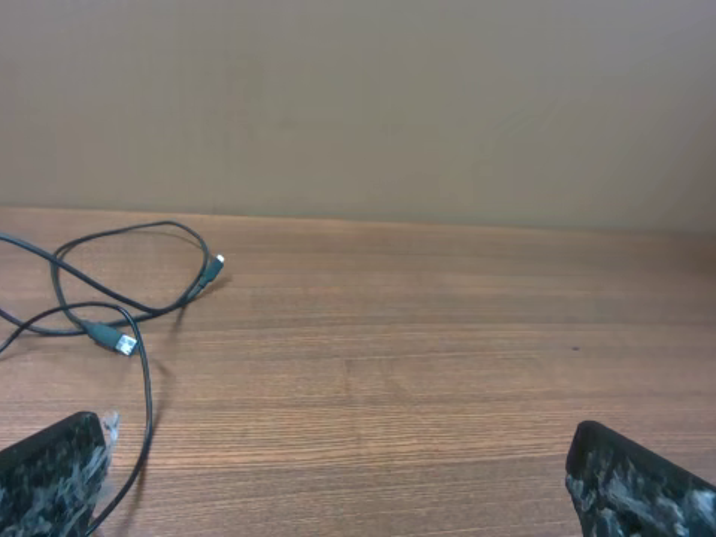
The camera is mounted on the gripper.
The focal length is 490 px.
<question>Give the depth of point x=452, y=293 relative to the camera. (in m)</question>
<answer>0.507</answer>
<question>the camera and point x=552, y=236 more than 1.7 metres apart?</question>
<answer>No.</answer>
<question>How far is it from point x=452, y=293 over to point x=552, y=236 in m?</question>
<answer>0.251</answer>
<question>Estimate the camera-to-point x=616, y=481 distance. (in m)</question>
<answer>0.081</answer>
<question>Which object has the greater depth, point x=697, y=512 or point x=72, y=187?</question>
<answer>point x=72, y=187</answer>
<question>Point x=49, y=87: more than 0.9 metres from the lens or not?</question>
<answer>No.</answer>
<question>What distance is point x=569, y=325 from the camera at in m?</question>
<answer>0.480</answer>
